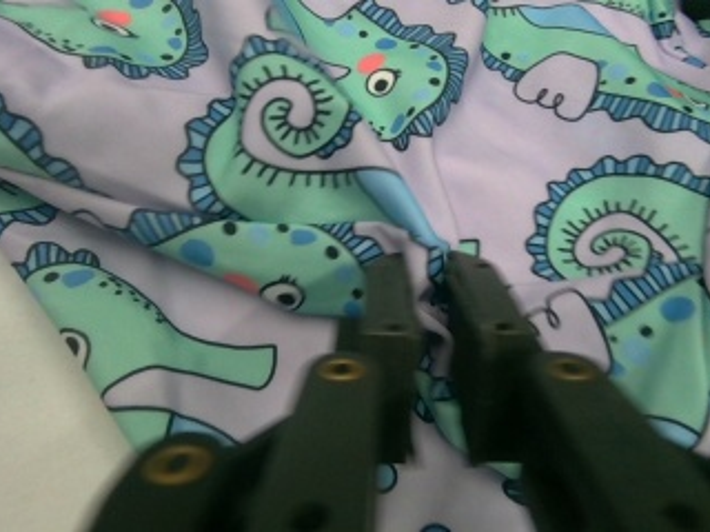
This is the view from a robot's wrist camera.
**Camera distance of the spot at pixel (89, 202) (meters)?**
approximately 0.094 m

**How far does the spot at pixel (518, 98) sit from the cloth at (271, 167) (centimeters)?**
approximately 9.0 cm

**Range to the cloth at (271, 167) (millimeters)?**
approximately 101 mm

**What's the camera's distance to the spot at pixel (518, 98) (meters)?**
approximately 0.150 m

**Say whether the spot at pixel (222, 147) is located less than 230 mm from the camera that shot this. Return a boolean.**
true

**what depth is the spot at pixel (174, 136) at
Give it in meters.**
approximately 0.100 m

